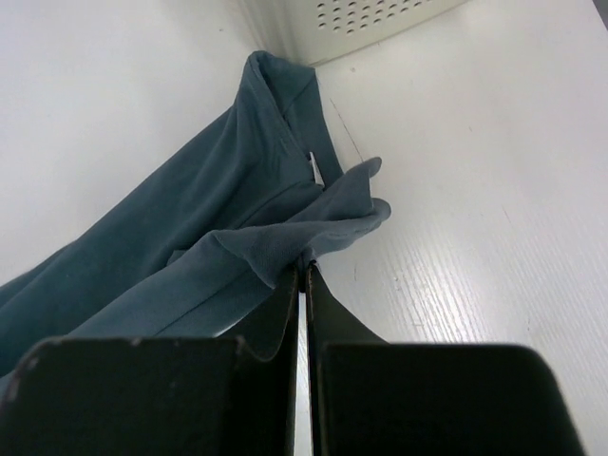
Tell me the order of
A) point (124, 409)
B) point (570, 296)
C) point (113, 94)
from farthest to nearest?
1. point (113, 94)
2. point (570, 296)
3. point (124, 409)

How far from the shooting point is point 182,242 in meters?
0.284

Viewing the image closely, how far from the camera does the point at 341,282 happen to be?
304mm

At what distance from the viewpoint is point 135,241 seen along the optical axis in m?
0.298

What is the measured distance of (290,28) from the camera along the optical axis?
0.253 meters

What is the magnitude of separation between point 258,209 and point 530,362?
0.254m

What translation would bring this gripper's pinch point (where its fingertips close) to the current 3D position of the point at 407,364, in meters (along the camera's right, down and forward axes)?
(0.010, -0.004, -0.116)

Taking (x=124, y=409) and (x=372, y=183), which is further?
(x=372, y=183)

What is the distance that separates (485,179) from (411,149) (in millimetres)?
64

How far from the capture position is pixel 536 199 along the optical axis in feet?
0.969

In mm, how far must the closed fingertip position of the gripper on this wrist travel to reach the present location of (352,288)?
162

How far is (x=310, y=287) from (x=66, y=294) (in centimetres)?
26.6

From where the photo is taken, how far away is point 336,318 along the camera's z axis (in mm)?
94

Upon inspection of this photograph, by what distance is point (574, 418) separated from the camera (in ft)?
0.898

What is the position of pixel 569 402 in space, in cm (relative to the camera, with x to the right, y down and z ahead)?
(20.0, 13.4, 27.5)

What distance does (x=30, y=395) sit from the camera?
3.2cm

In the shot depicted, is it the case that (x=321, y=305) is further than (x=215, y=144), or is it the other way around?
(x=215, y=144)

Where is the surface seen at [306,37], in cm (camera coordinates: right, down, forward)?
(0.0, -13.5, 26.5)

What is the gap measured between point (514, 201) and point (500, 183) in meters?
0.018

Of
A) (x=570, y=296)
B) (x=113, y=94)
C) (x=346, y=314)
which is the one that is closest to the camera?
(x=346, y=314)

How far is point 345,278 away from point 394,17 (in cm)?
20.6

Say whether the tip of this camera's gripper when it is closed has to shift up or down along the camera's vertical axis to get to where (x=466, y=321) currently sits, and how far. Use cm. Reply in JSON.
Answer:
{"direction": "down", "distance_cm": 5.9}

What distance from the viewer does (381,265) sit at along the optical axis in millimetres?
302

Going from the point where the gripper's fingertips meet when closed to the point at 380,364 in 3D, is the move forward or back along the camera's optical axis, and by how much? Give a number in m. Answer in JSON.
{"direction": "back", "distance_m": 0.116}

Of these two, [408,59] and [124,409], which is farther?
[408,59]

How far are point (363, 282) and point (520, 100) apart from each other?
0.204 metres

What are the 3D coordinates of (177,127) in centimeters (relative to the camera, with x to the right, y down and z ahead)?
(-11.5, -8.8, 33.2)
